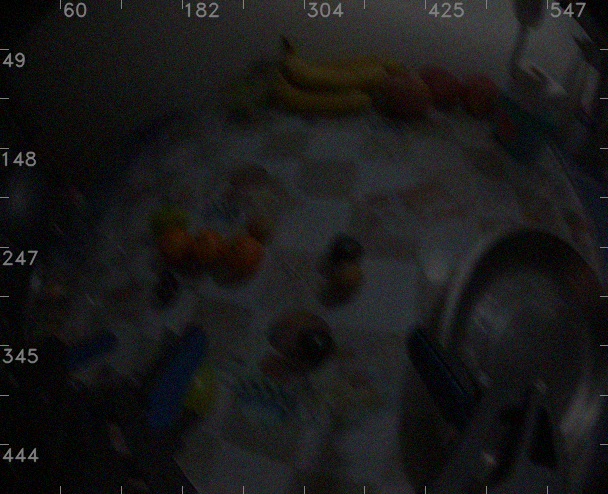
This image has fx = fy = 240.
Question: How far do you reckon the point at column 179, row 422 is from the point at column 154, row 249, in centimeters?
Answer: 22.7cm

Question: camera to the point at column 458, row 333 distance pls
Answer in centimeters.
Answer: 14.4cm

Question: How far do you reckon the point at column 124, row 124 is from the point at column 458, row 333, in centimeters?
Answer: 97.6cm

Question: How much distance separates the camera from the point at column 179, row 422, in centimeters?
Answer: 10.4cm

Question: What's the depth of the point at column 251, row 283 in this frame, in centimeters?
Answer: 21.5cm

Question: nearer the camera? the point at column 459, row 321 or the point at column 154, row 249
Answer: The point at column 459, row 321

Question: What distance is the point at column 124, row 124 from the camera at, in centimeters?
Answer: 57.2cm

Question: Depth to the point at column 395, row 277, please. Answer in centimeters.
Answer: 18.9cm

